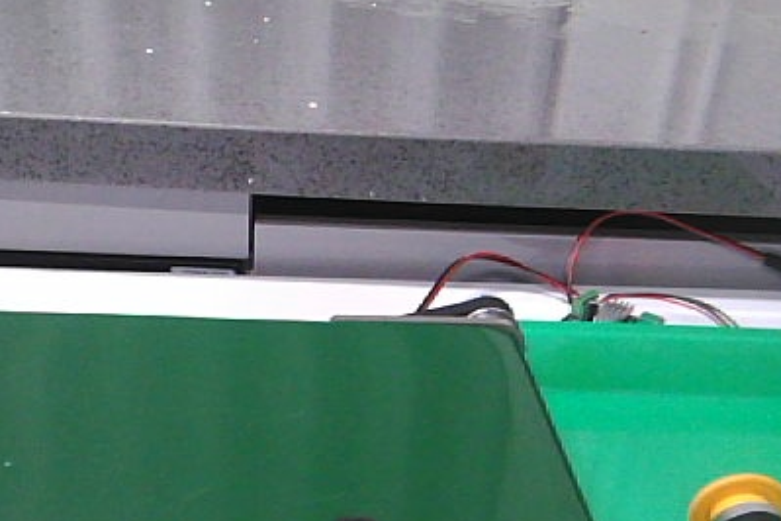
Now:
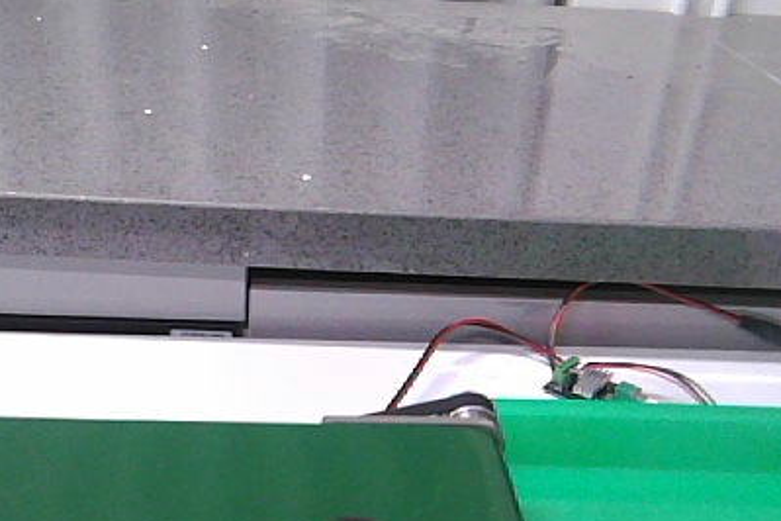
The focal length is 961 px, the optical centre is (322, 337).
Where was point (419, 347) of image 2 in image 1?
[430, 283]
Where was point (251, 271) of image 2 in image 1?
[255, 200]
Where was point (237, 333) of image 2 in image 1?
[241, 271]
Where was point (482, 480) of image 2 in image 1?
[504, 373]
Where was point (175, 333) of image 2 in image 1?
[176, 271]
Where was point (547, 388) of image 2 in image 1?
[565, 320]
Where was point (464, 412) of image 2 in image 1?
[483, 313]
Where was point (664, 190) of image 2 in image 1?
[685, 121]
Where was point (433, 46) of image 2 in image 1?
[442, 5]
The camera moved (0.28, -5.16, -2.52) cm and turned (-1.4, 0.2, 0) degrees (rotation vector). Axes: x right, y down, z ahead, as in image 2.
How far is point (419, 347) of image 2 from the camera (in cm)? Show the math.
Match in image 1: (430, 283)
Lens distortion: small
Without the rotation = (430, 283) rotated by (1.4, -0.2, 0) degrees = (427, 259)
Parallax in y = 259 - 347 = -88 px
Pixels from centre = 259 - 337 = -78 px
Depth = (focal length * move down - pixels from centre * move ahead) / parallax = (961 * (-5.16) - (-78) * (-2.52)) / (-88) = (-4958.76 - 196.56) / (-88) = -5155.32 / (-88) = 58.6 cm
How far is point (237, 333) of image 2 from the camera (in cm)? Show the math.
Match in image 1: (241, 271)
Lens distortion: small
Without the rotation = (241, 271) rotated by (1.4, -0.2, 0) degrees = (237, 247)
Parallax in y = 247 - 333 = -86 px
Pixels from centre = 247 - 337 = -90 px
Depth = (focal length * move down - pixels from centre * move ahead) / parallax = (961 * (-5.16) - (-90) * (-2.52)) / (-86) = (-4958.76 - 226.8) / (-86) = -5185.56 / (-86) = 60.3 cm
